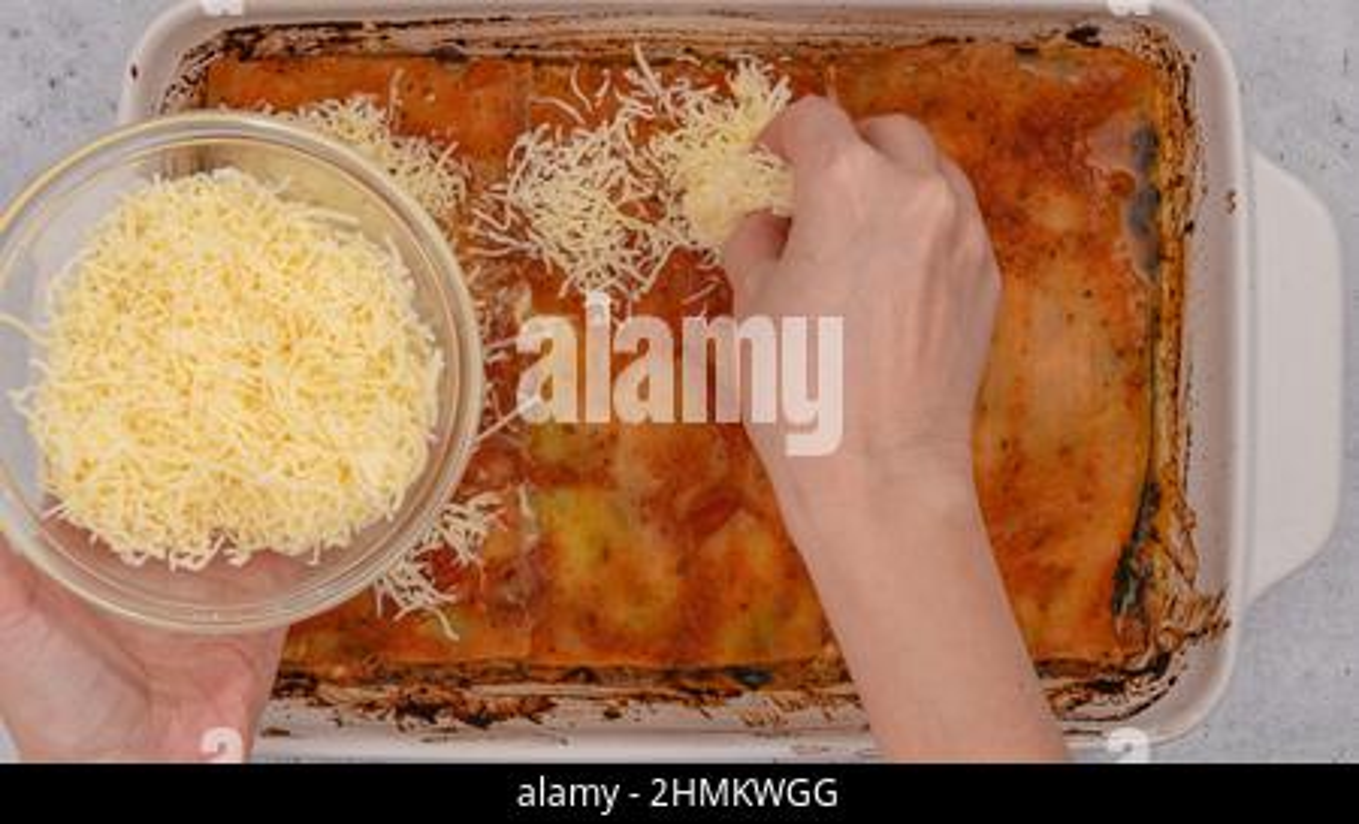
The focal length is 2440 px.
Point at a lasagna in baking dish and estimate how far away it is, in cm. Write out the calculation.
Position in the image: (699, 490)
Opposite edges: (300, 626), (1179, 318)
Size in the image = sqrt((1179 - 300)**2 + (626 - 318)**2) = 931 px
True size ~ 31.7 cm
Distance = focal length * true size / size in the image = 2440 * 31.7 / 931 = 83.1 cm
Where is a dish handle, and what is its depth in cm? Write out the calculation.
Position in the image: (1294, 375)
Opposite edges: (1294, 571), (1297, 179)
Size in the image = sqrt((1297 - 1294)**2 + (571 - 179)**2) = 392 px
True size ~ 13.6 cm
Distance = focal length * true size / size in the image = 2440 * 13.6 / 392 = 84.7 cm
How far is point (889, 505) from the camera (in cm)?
75.2
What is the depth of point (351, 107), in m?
0.812
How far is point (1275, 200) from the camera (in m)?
0.836
